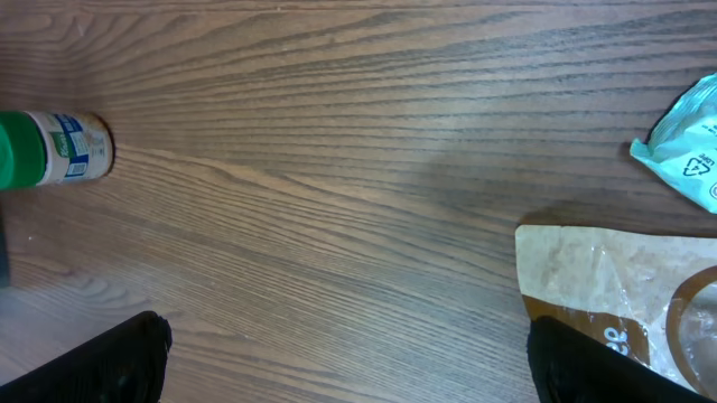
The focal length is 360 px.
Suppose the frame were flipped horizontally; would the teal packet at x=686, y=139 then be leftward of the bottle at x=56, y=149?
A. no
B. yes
B
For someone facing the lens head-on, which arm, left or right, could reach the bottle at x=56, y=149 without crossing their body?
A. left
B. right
B
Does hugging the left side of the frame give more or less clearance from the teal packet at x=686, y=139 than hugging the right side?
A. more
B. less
A
